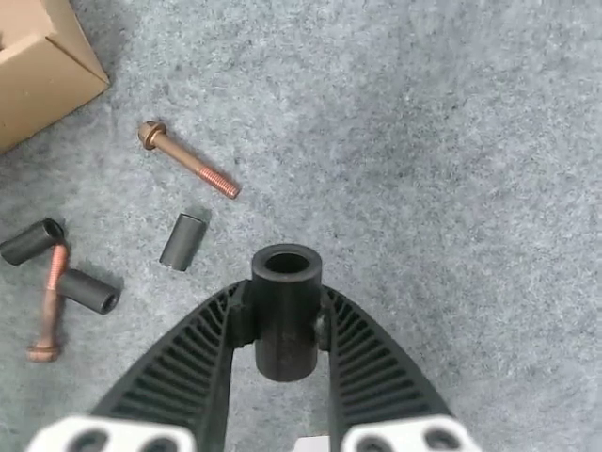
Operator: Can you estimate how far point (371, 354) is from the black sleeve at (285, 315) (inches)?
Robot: 1.2 inches
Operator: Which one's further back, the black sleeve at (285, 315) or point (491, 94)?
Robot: point (491, 94)
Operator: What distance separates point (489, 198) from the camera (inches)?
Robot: 10.6 inches
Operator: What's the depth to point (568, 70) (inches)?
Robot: 10.7 inches
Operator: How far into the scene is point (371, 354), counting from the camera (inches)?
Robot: 3.9 inches
